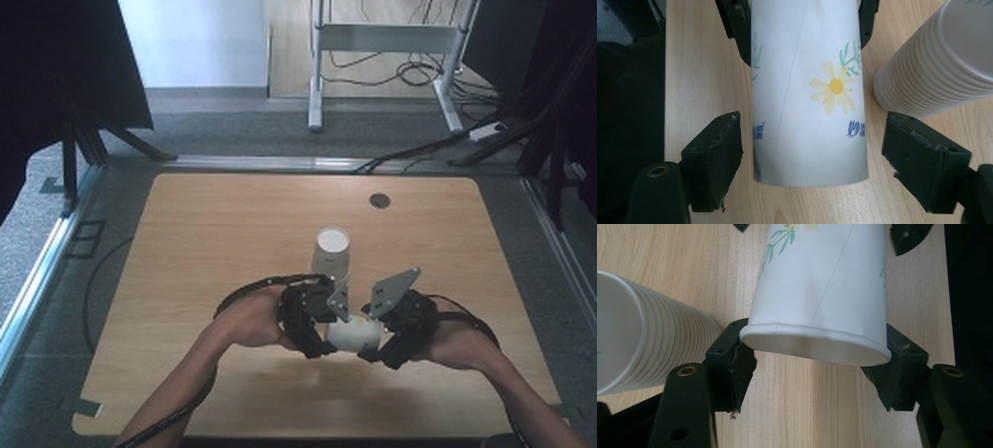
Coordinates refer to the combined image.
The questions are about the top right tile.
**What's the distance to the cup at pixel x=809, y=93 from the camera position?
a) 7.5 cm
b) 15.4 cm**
a

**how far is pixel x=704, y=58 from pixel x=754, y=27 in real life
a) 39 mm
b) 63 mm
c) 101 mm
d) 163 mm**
d

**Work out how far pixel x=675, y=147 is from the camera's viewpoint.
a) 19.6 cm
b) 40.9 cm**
a

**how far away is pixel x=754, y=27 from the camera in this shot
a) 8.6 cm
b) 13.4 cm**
a

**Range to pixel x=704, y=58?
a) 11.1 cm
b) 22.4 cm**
b

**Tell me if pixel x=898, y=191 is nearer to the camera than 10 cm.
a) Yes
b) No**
b

